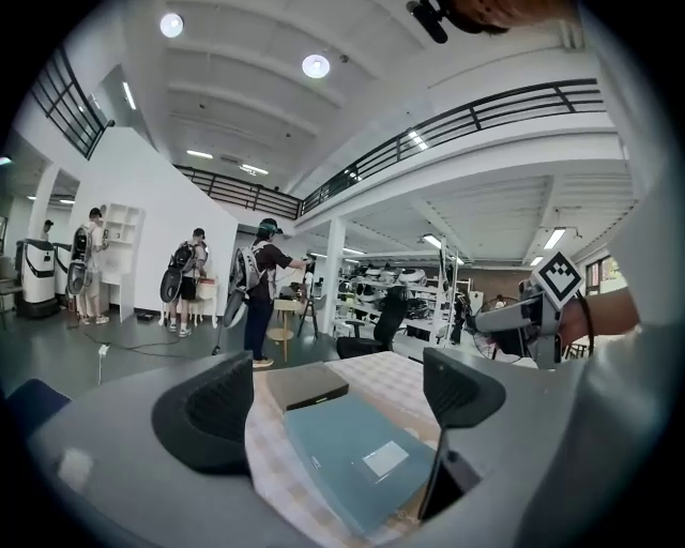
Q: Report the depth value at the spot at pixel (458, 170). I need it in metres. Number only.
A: 1.36
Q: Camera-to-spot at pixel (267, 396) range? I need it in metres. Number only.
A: 0.42
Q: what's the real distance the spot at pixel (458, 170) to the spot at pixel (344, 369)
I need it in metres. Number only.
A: 2.11
